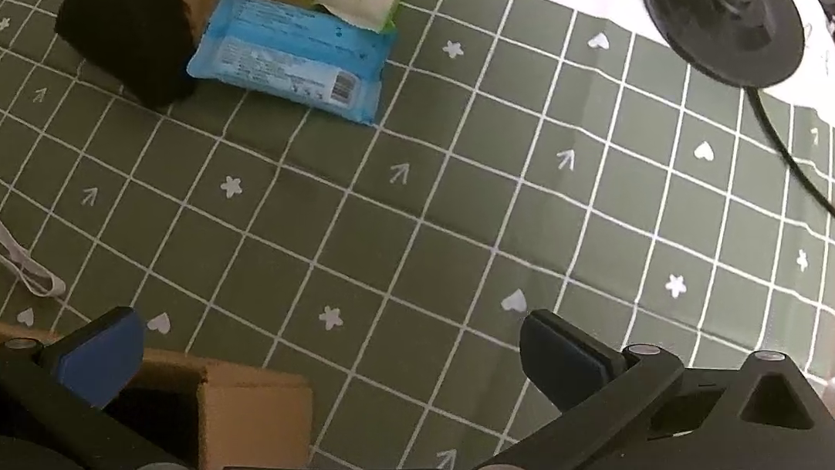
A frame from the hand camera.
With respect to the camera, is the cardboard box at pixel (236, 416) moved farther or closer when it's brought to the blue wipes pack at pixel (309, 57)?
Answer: farther
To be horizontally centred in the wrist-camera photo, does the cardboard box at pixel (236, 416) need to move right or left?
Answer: right
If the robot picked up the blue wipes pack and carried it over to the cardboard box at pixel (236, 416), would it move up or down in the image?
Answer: down
